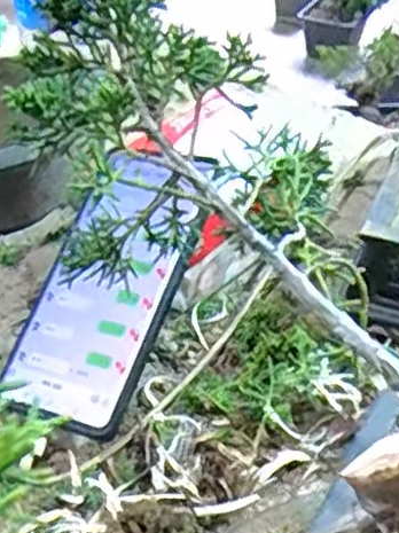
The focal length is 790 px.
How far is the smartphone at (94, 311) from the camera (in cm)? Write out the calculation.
Edges: (168, 169), (50, 415)
Actual size across the line of sight ≈ 14.7 cm
Apparent size = sqrt((168 - 50)^2 + (415 - 169)^2) = 273 px
Distance = focal length * actual size / apparent size = 790 * 14.7 / 273 = 42.5 cm
